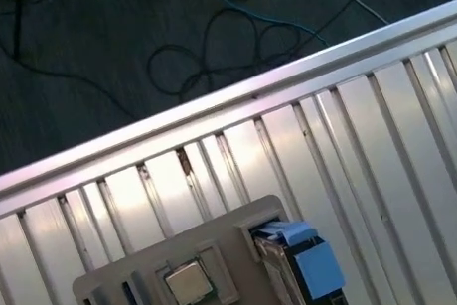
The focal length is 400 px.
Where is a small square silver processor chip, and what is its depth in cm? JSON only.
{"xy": [188, 283], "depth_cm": 34.9}
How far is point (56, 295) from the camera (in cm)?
37.0
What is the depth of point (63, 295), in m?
0.366
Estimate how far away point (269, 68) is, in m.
1.234
